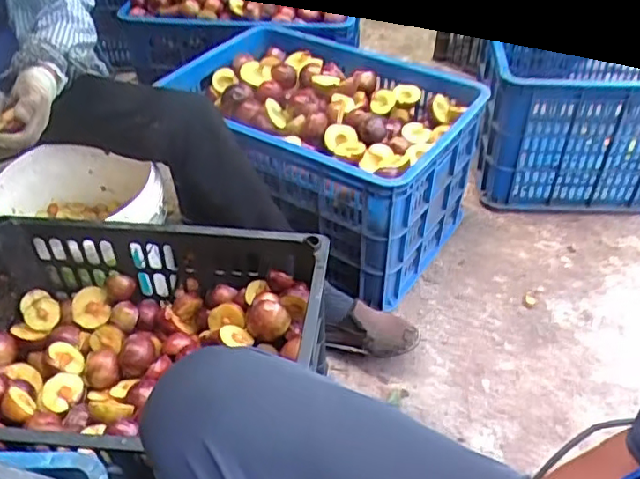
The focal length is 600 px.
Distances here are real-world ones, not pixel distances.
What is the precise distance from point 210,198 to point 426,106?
0.45 meters

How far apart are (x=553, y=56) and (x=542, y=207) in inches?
15.04

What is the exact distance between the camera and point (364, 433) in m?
0.47

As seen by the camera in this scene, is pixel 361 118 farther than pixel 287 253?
Yes

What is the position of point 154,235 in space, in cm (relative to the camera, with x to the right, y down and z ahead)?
(-24.1, -0.6, 87.7)

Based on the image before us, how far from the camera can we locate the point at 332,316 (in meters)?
1.01

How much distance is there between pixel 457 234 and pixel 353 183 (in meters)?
0.35

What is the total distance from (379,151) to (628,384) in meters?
0.55

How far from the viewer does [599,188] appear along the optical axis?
1.20 m

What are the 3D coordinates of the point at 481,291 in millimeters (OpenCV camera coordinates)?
(304, 97, 1131)

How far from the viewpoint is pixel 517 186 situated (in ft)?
4.04

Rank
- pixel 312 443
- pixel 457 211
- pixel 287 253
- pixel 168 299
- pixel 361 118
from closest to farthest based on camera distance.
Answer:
pixel 312 443 → pixel 287 253 → pixel 168 299 → pixel 361 118 → pixel 457 211

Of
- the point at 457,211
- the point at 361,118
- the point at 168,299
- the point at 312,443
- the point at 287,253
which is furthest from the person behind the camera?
the point at 457,211

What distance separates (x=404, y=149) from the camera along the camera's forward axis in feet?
3.53

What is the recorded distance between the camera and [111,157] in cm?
107.2

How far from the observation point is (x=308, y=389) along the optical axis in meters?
0.48

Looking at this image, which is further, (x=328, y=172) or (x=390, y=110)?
(x=390, y=110)

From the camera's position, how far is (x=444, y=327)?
3.473 ft

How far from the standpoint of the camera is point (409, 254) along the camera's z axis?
3.501 ft

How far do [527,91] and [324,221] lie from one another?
476 millimetres

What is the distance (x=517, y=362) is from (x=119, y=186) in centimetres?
77.9

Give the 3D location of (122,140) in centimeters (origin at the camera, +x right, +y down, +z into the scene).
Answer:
(-33.8, -17.0, 102.8)

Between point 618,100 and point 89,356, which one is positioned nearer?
point 89,356
